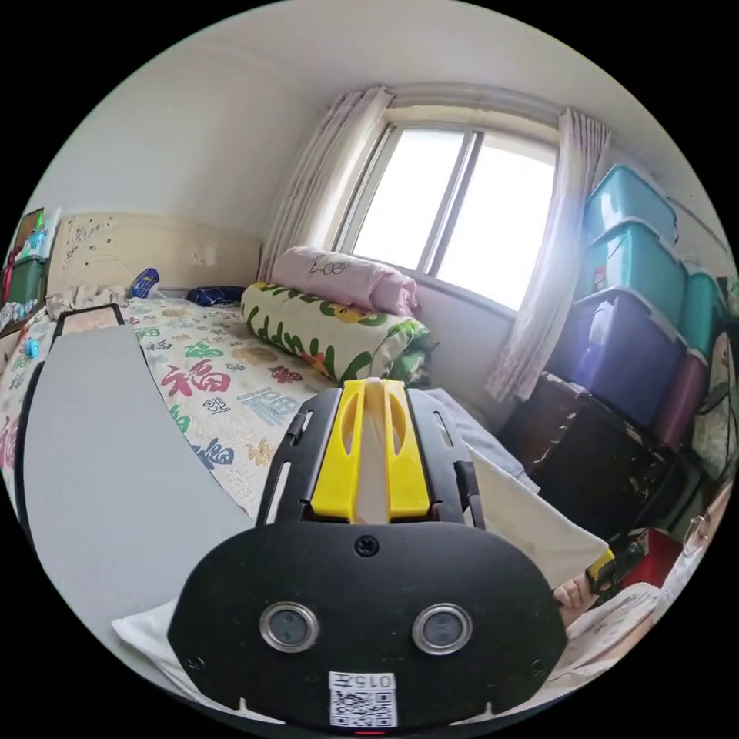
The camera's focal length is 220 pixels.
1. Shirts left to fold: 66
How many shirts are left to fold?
There are 66 shirts left to fold.
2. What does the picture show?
A fisheye view of a bedroom with a bed, an ironing-board-like grey surface, a bright window and stacked plastic bins, with a black and yellow gripper in front.
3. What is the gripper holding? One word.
Fabric
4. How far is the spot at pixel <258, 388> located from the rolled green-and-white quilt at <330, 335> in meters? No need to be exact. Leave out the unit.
0.5
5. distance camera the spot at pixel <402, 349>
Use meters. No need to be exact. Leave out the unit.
1.1
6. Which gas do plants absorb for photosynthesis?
Carbon dioxide
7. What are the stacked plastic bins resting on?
A dark, worn chest or cabinet
